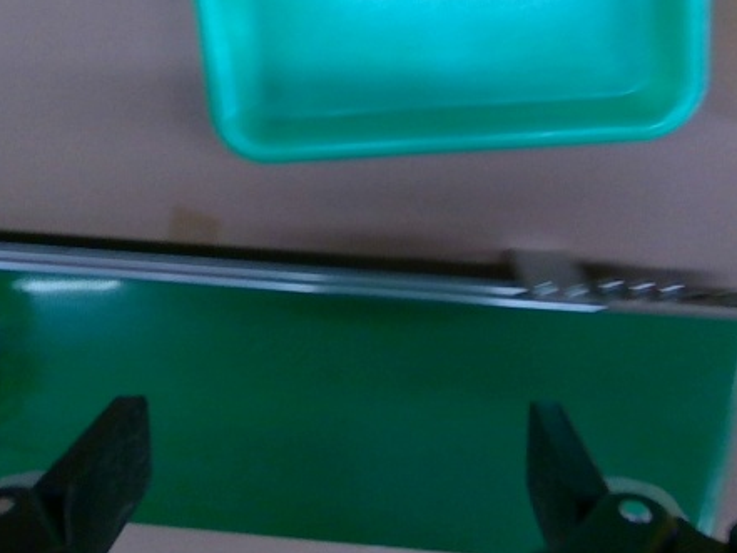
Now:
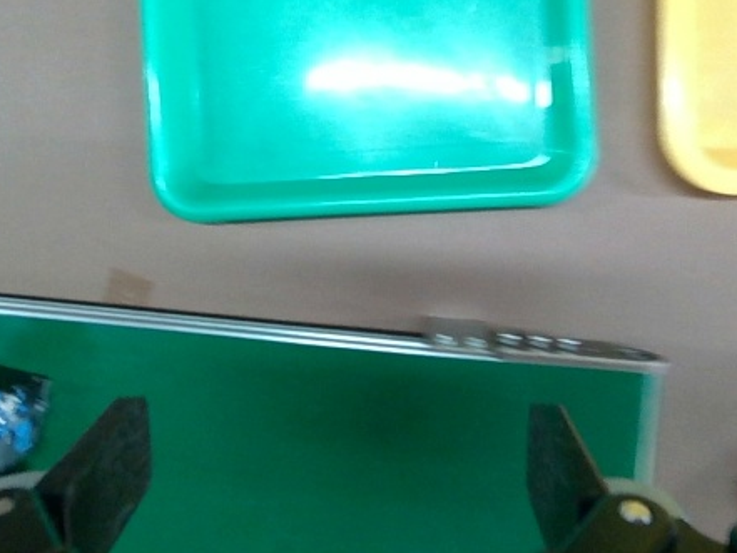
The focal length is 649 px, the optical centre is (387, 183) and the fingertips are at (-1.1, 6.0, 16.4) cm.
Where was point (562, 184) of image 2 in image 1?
[665, 119]
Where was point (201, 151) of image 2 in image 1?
[261, 83]
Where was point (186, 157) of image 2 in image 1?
[246, 92]
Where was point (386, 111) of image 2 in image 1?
[465, 34]
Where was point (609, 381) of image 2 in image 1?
[709, 328]
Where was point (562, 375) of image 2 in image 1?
[661, 323]
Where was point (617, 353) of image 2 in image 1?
[720, 299]
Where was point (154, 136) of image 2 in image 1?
[214, 71]
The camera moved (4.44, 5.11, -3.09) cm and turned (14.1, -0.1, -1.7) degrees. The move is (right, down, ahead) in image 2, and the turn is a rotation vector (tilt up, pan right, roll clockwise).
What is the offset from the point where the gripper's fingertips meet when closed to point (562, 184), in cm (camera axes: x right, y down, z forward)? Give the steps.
Same point in image 1: (665, 119)
Lens distortion: small
With the camera's turn undone = (665, 119) rotated by (-14.1, 0.1, 1.7) degrees = (668, 288)
Parallax in x = 668 - 562 = 106 px
Pixels from centre = 668 - 387 = 281 px
Depth = (focal length * move right - pixels from centre * move ahead) / parallax = (649 * 4.44 - 281 * (-3.09)) / 106 = (2881.56 - (-868.29)) / 106 = 3749.85 / 106 = 35.4 cm
Right of the camera = (x - centre x) * depth / focal length = (562 - 387) * 35.4 / 649 = 9.5 cm
Down from the camera = (y - centre y) * depth / focal length = (184 - 183) * 35.4 / 649 = 0.1 cm
Offset = (right, down, depth) - fingertips = (9.5, 0.1, 35.4) - (-1.1, 6.0, 16.4) = (10.6, -5.9, 19.0) cm
If I closed now, would that point be between the fingertips? no
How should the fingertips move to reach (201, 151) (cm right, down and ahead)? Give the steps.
Same point in image 1: (261, 83)
Lens distortion: small
With the camera's turn undone = (261, 83) rotated by (-14.1, 0.1, 1.7) degrees = (264, 240)
Parallax in y = 240 - 151 = 89 px
Pixels from centre = 240 - 183 = 57 px
Depth = (focal length * move down - pixels from centre * move ahead) / parallax = (649 * 5.11 - 57 * (-3.09)) / 89 = (3316.39 - (-176.13)) / 89 = 3492.52 / 89 = 39.2 cm
Right of the camera = (x - centre x) * depth / focal length = (201 - 387) * 39.2 / 649 = -11.2 cm
Down from the camera = (y - centre y) * depth / focal length = (151 - 183) * 39.2 / 649 = -1.9 cm
Offset = (right, down, depth) - fingertips = (-11.2, -1.9, 39.2) - (-1.1, 6.0, 16.4) = (-10.1, -7.9, 22.8) cm
If I closed now, would that point be between the fingertips? no
